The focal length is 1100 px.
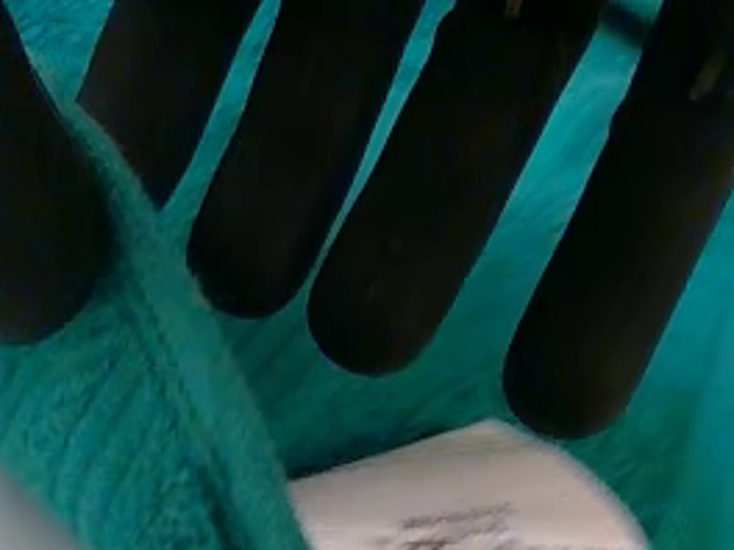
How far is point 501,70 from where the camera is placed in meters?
0.129

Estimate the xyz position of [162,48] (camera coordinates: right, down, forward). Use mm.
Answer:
(-24, -26, 129)

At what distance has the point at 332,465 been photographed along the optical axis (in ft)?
0.504

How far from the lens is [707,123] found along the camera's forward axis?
125mm

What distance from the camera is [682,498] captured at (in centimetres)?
16.0

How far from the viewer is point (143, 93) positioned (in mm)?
128

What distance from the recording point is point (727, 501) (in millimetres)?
163

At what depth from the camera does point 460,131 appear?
12.9 centimetres

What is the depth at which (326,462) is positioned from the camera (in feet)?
0.507

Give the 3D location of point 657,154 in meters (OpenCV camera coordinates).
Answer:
(0.031, -0.013, 0.125)

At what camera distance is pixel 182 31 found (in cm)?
13.0
